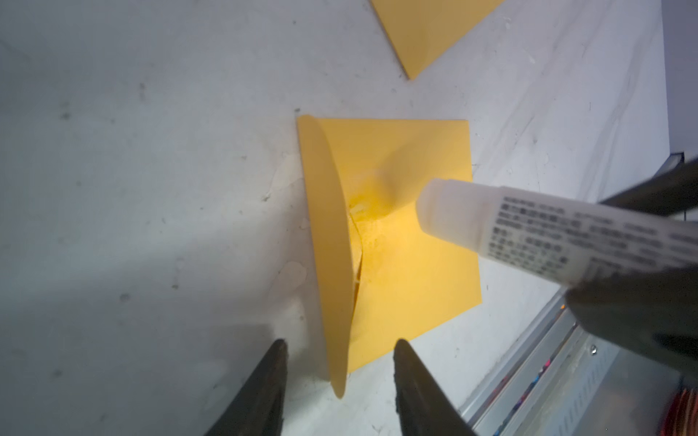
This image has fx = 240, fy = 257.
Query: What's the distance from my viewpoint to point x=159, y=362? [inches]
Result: I'd estimate 3.2 in.
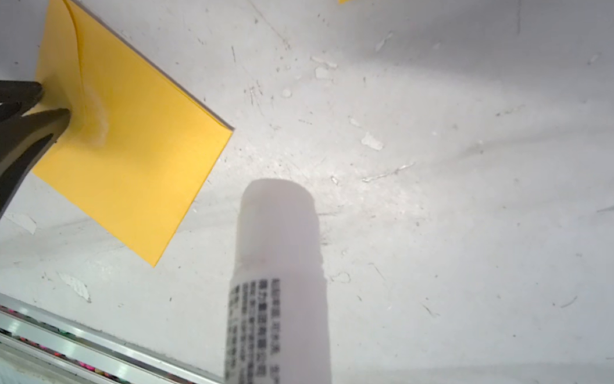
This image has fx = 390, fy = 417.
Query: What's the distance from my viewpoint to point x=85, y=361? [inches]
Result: I'd estimate 12.4 in.
